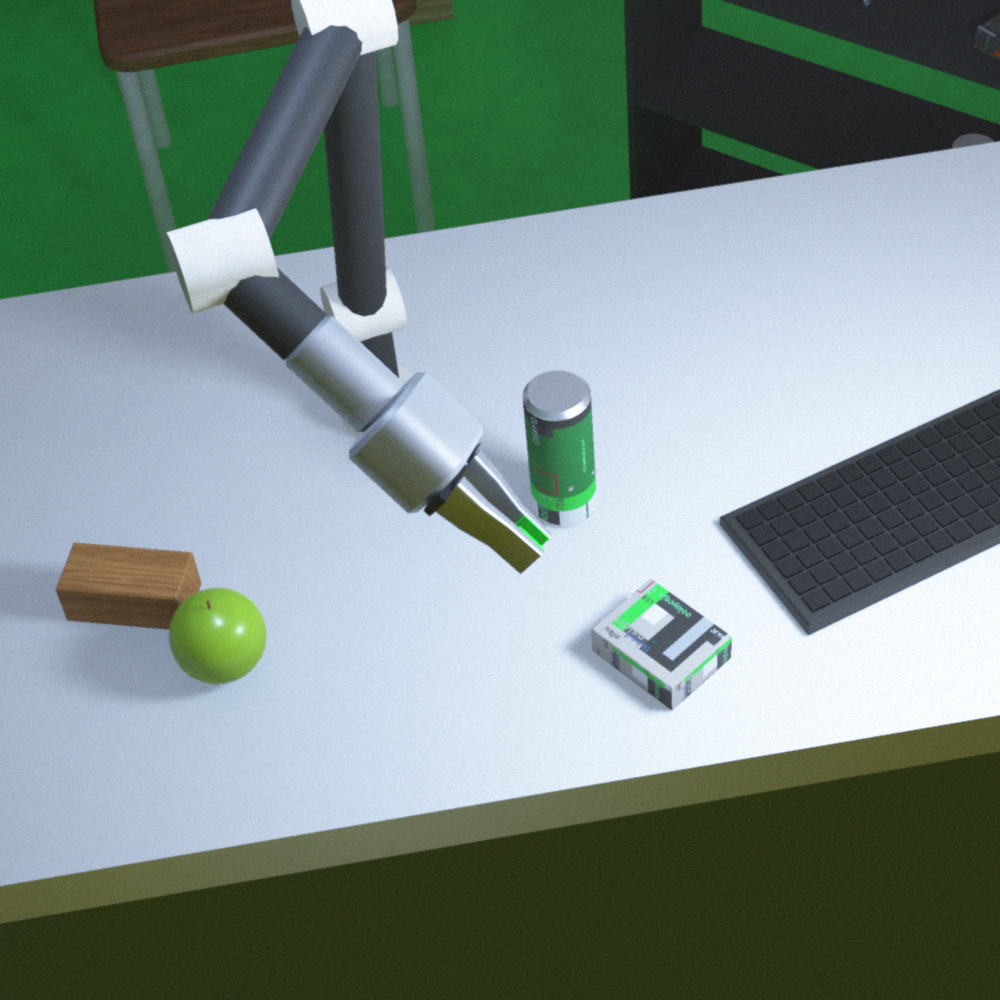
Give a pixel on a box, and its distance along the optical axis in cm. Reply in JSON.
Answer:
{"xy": [661, 644], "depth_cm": 155.0}

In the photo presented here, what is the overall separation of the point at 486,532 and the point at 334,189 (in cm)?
34.2

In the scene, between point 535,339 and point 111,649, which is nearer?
point 111,649

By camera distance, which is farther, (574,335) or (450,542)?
(574,335)

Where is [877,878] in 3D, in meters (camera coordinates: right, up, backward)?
(0.190, -0.191, -1.038)

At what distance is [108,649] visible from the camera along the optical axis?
1.623 m

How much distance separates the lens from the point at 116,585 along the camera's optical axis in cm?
161.0

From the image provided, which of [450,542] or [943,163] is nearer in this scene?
[450,542]

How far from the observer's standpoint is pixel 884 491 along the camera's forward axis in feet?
5.411

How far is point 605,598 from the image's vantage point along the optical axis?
1.620m

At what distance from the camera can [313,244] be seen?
3194 millimetres

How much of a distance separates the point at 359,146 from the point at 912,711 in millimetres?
579

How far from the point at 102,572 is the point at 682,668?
0.462 meters

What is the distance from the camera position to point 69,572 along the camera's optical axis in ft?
5.323

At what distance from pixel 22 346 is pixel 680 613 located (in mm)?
676

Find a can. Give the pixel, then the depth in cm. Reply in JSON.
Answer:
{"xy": [560, 447], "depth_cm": 159.5}

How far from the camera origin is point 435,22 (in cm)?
354.7

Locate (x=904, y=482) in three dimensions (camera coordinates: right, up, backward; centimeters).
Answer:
(32.5, 1.4, -165.4)

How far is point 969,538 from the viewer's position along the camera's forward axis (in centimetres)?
161.5
